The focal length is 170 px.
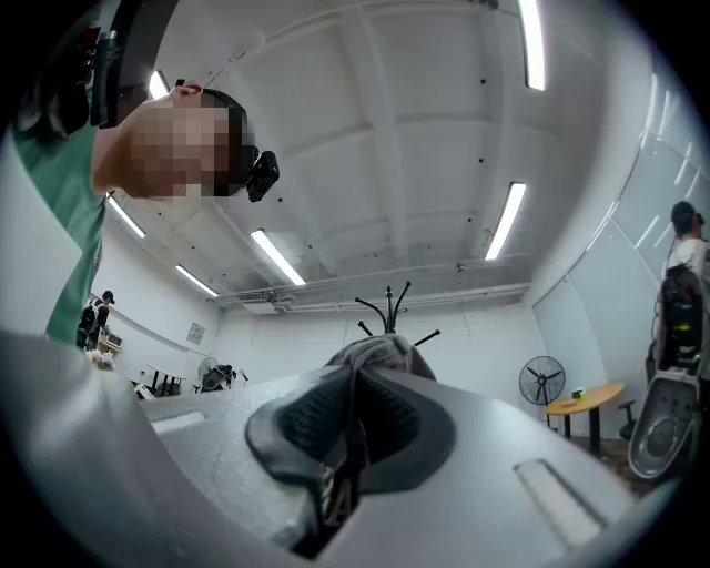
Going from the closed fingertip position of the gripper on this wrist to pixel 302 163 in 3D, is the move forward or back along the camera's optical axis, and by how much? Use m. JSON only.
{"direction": "forward", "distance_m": 2.022}

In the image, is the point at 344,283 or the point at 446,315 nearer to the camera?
the point at 446,315

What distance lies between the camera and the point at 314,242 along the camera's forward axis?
3373 mm

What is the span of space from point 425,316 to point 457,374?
1271mm

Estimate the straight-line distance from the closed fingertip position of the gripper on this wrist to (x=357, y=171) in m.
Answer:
2.731

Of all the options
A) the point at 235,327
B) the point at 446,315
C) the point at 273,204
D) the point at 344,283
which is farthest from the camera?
the point at 235,327

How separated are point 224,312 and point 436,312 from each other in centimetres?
668.8

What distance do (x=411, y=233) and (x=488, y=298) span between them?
2185 mm

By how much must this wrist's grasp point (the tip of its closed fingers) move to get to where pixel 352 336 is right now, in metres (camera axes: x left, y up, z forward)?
(0.067, -1.125, 3.412)

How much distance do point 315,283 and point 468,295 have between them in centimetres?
301.4

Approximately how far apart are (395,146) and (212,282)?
5582 millimetres

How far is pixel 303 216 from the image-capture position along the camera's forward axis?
9.488 feet

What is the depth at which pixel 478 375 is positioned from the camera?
7.619 feet

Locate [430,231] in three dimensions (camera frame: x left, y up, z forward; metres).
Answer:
(-1.482, 1.002, 3.066)

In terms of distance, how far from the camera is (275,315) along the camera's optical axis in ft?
14.422

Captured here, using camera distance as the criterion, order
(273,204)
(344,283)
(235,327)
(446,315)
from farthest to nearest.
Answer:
1. (235,327)
2. (344,283)
3. (446,315)
4. (273,204)

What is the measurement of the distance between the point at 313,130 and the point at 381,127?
895 millimetres

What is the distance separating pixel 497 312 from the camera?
2800 mm

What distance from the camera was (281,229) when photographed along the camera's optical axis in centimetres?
309.8

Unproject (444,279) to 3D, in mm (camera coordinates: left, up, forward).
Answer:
(-1863, 67, 3289)

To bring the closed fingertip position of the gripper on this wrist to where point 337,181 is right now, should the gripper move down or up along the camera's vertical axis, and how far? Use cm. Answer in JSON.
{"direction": "up", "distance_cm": 162.0}

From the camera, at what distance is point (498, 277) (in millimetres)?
2888

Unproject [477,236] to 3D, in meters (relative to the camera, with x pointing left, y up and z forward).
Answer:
(-2.553, 0.951, 3.004)

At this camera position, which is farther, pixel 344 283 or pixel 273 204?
pixel 344 283

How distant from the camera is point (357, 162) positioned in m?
2.126

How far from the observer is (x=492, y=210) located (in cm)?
244.7
